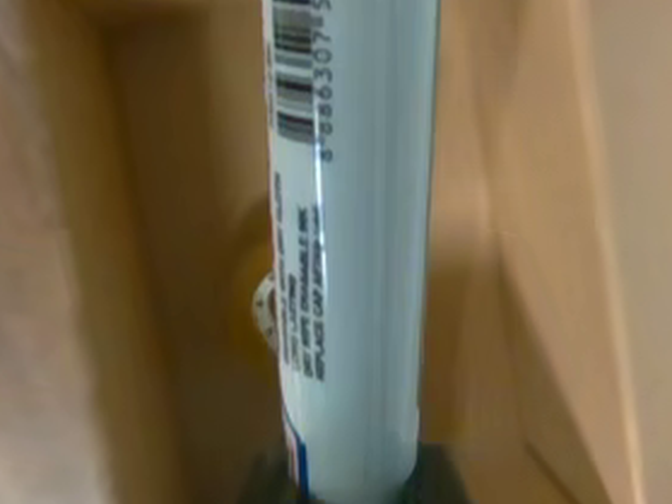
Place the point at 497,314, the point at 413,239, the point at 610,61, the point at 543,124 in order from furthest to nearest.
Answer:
the point at 497,314 > the point at 543,124 > the point at 610,61 > the point at 413,239

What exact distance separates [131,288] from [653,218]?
0.170 metres

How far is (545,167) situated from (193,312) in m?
0.137

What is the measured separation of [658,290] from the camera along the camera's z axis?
221 mm

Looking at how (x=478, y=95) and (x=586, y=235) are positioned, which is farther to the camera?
(x=478, y=95)

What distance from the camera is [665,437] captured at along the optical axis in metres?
0.220

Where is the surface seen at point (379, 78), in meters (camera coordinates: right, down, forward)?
(0.004, -0.015, 0.067)

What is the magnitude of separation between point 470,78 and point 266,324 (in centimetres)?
11.7

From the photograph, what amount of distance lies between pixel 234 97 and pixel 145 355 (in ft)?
0.313

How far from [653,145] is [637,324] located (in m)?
0.053

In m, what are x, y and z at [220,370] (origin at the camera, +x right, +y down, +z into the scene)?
(-0.043, 0.043, 0.295)

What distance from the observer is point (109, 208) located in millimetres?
261

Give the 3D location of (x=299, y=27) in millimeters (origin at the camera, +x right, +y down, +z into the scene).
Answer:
(-3, -19, 66)

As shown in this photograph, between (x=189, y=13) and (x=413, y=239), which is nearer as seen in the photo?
(x=413, y=239)

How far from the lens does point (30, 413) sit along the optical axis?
0.962 feet

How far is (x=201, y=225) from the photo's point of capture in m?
0.286

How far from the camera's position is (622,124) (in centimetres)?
21.3

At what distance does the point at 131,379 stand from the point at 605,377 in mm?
145

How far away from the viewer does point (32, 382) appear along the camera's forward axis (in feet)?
0.956

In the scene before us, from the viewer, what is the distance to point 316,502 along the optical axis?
8.4 centimetres

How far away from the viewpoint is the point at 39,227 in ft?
0.926

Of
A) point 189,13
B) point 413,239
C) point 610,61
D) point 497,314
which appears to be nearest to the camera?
point 413,239

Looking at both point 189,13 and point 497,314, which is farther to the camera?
point 497,314
